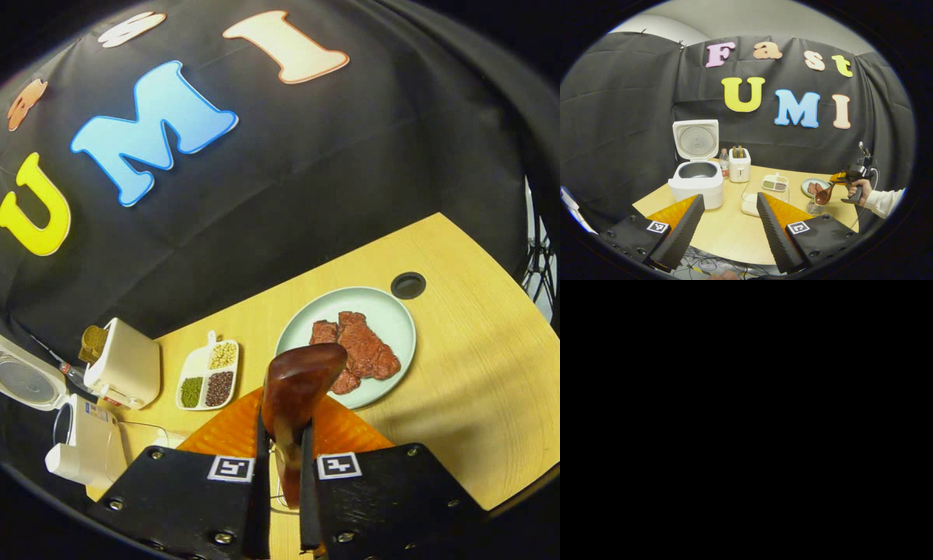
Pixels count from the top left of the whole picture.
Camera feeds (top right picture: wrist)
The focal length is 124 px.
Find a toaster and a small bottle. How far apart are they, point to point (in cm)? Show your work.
Toaster: at (739, 165), depth ≈ 72.4 cm
Small bottle: at (724, 163), depth ≈ 77.8 cm
Difference in the image plane ≈ 9.3 cm
Depth difference = 77.8 - 72.4 = 5.4 cm
Straight-line distance = √(difference in the image plane² + depth difference²) = √(9.3² + 5.4²) = 10.8 cm
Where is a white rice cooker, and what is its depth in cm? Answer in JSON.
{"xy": [696, 183], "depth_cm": 48.6}
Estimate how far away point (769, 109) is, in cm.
91.1
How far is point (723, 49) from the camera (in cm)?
87.7
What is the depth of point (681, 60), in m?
1.02
